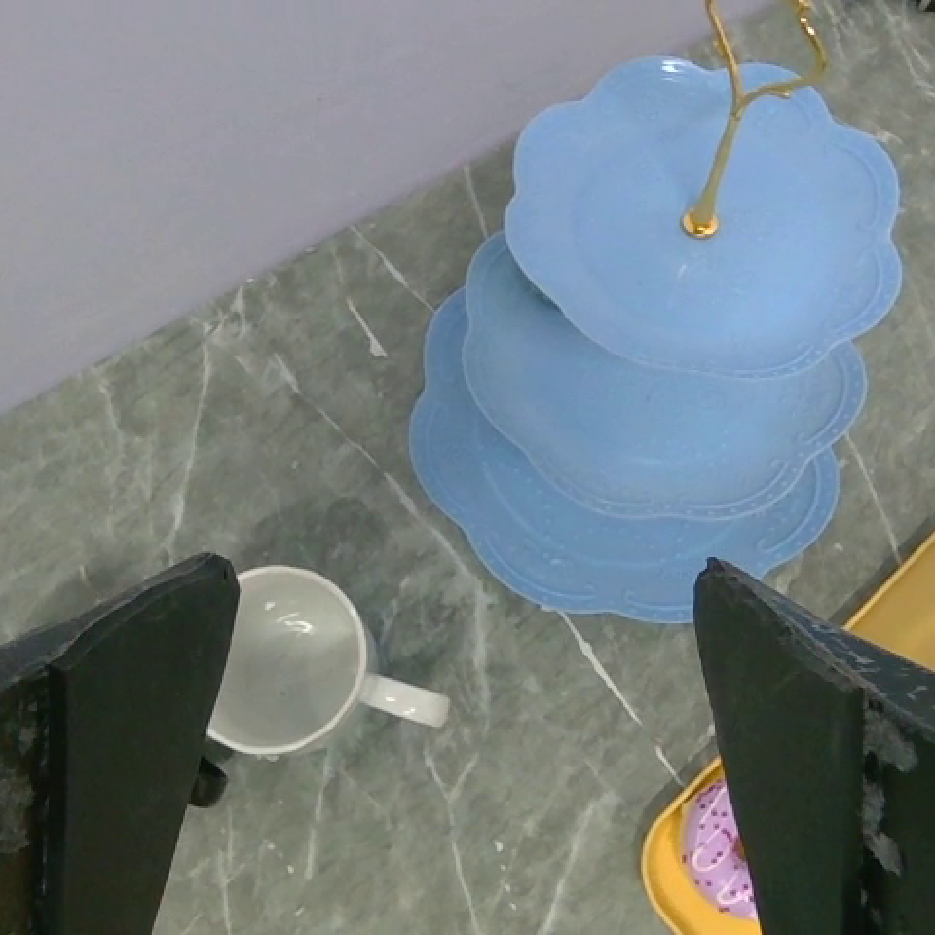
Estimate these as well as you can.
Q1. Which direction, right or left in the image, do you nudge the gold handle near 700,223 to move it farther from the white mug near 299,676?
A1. right

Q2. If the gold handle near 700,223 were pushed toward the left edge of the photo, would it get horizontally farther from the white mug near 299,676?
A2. no

